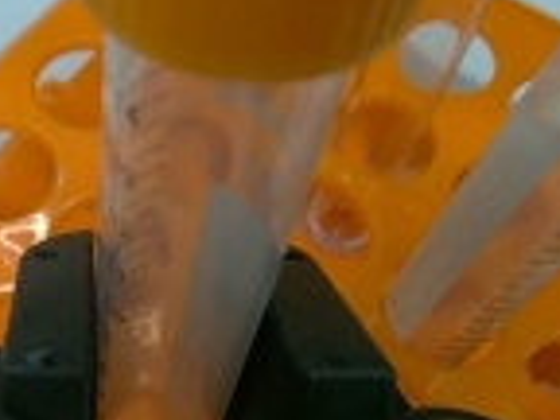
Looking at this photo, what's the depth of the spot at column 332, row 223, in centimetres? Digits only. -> 14
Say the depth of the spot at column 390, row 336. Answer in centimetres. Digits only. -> 13
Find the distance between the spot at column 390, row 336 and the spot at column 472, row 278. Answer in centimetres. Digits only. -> 2
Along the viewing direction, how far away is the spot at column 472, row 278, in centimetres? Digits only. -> 12
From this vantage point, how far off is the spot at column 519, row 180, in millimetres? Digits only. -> 104
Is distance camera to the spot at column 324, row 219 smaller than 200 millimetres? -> yes
